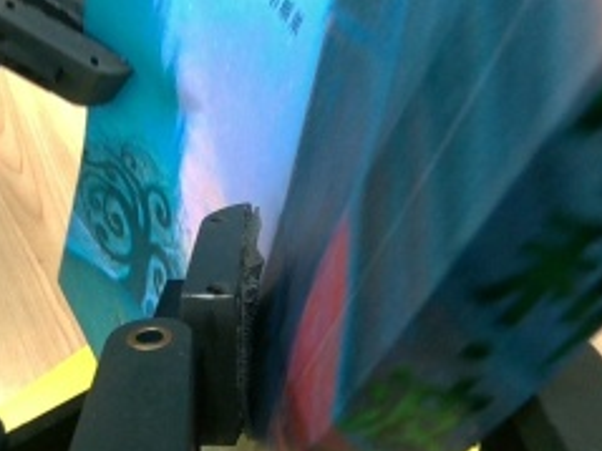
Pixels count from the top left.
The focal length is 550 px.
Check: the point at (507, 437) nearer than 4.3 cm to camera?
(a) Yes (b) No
b
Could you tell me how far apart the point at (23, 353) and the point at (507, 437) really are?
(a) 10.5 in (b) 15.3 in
a
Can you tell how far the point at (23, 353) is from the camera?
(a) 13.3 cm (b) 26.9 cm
b
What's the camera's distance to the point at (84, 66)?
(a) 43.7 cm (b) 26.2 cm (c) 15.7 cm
c
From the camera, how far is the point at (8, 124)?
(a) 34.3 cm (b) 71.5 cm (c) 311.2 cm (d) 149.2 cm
a
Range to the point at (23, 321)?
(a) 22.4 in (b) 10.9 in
b
